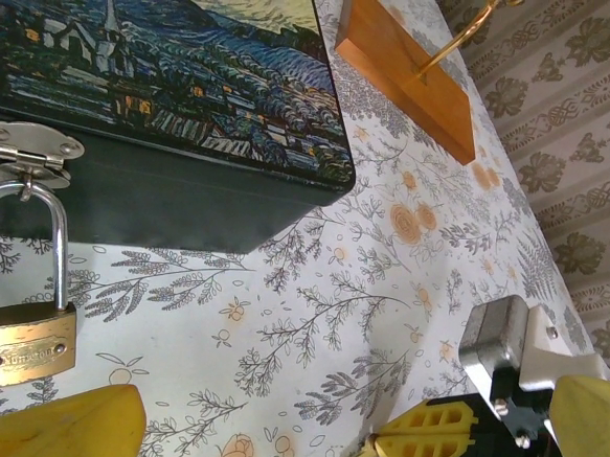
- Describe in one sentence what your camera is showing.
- A dark box with a painted village scene on its lid and a padlock hanging from its metal latch sits on a white surface with a botanical pattern, near a wooden base holding a gold-coloured metal rod, with yellow gripper parts at the edge of the view.
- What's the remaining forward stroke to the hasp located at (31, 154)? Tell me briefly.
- Roughly 4.3 centimeters ahead of the tips.
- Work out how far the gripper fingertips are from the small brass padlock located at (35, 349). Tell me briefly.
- My estimate: 11.7 centimeters.
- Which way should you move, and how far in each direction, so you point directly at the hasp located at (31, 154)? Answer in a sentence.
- Correction is 8.7 centimeters to the left and 4.7 centimeters up.
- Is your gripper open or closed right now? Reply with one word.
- Open
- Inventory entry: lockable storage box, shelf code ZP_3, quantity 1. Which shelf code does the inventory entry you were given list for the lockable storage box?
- Shelf code ZP_3
